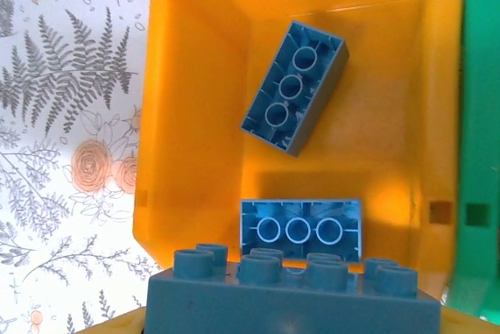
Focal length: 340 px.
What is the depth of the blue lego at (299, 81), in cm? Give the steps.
True size ≈ 6.3 cm
Opposite edges: (269, 143), (324, 31)
Size in the image = √((324 − 269)² + (143 − 31)²) = 125 px
Distance from the camera = focal length × true size ÷ size in the image = 340 × 6.3 ÷ 125 = 17.1 cm
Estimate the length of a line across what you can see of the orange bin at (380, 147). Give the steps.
True size ≈ 12.0 cm
Opposite edges: (141, 129), (456, 139)
Size in the image = √((456 − 141)² + (139 − 129)²) = 315 px
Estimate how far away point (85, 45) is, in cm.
26.3
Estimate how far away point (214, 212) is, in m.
0.183
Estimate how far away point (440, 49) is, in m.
0.106
